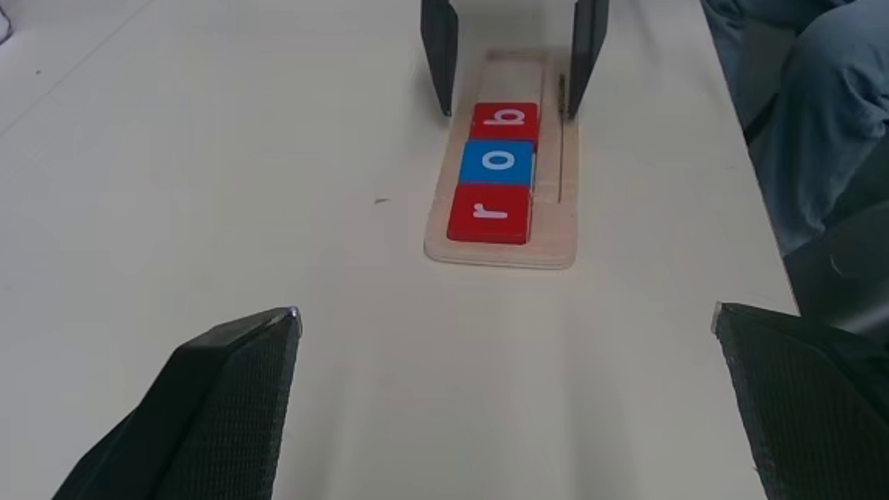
required jaw opening for the blue block = 3.0 centimetres
est. distance the pale wooden tray @ 553,244 to the blue block @ 491,162 = 5.2 centimetres
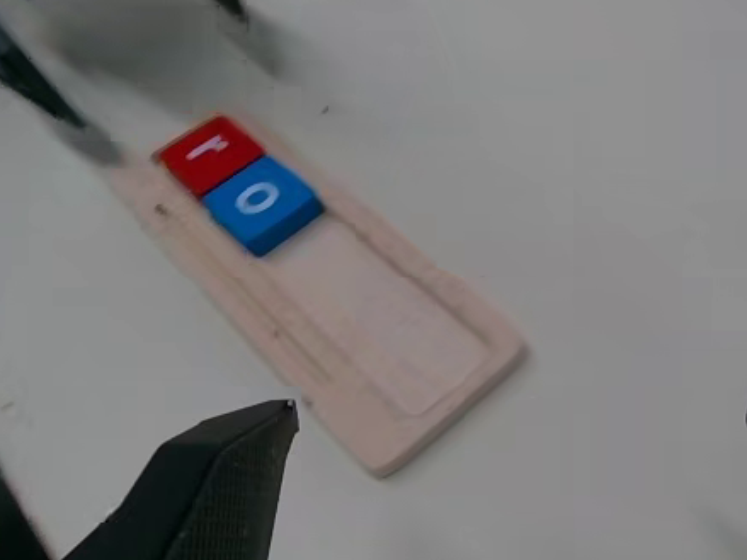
est. distance the pale wooden tray @ 387,342 to the blue block @ 266,201 = 7.6 centimetres
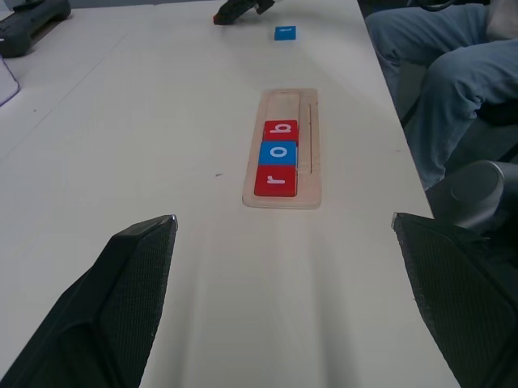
est. distance the blue block @ 276,153 to the pale wooden tray @ 281,104 = 8.1 centimetres
